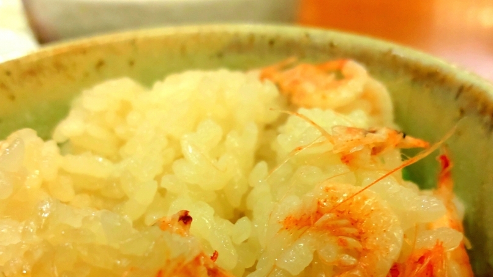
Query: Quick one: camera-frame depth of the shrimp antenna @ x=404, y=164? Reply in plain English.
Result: I'd say 5.4 in.
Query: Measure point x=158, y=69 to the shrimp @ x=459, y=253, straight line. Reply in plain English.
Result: Around 3.0 in.
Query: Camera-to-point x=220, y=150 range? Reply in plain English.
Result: Maybe 5.8 in.
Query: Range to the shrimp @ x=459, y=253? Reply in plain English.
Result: Roughly 5.3 in.
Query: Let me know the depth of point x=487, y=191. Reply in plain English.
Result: It's roughly 5.7 in from the lens.
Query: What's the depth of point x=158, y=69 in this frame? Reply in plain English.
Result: About 7.1 in.
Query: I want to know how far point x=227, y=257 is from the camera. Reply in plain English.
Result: 5.0 in, roughly.
